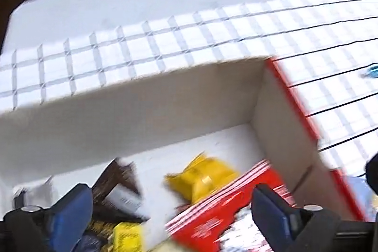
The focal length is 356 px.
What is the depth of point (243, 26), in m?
0.495
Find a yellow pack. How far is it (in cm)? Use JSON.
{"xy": [202, 176], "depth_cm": 32.4}
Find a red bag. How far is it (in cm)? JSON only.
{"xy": [218, 235], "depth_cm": 25.1}
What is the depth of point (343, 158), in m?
0.369
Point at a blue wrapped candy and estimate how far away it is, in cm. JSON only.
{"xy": [376, 70], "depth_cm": 44.8}
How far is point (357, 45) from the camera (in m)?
0.482
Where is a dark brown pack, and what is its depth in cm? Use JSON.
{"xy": [119, 190], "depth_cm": 30.8}
